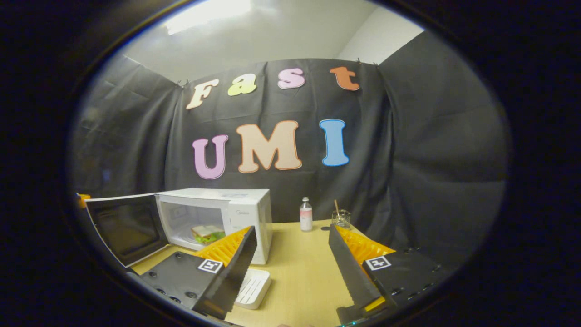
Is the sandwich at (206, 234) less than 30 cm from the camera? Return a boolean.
false
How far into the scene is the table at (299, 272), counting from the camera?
approximately 31.6 cm
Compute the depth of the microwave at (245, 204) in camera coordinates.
approximately 35.0 cm
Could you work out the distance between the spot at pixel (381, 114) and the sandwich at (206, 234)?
approximately 118.7 cm
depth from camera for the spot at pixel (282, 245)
approximately 51.1 cm
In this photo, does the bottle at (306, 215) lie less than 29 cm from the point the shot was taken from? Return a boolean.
false
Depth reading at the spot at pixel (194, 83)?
approximately 89.4 cm
